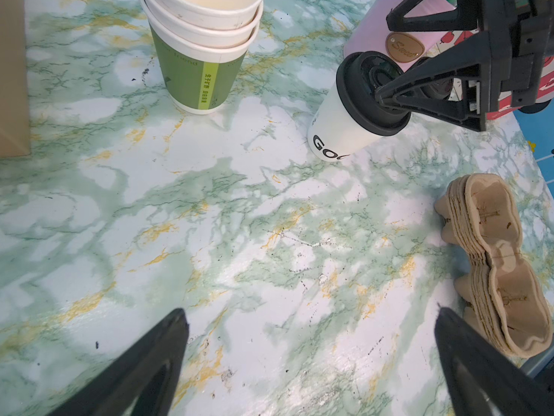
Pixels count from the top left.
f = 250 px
fingertip distance (the paper cup at [200, 70]) - 20.0 centimetres.
the black lid at [368, 70] side-to-side offset from the jaws - Right by 6.1 centimetres.
the black lid at [368, 70] forward distance from tips along the gripper's pointing direction - 20.1 centimetres.
